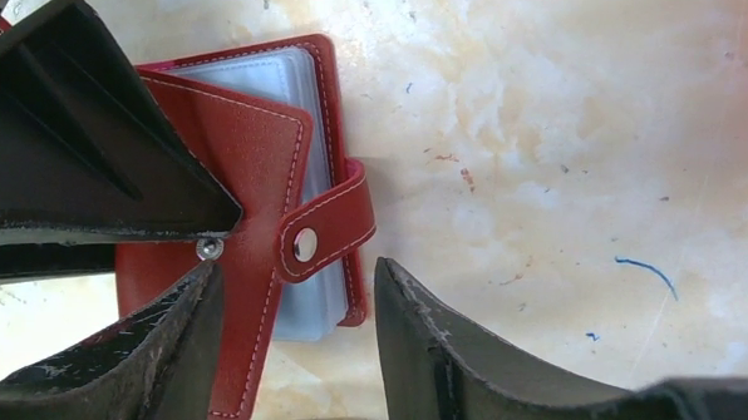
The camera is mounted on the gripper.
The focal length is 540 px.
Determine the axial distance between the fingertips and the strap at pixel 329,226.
Close to 1.2 centimeters.

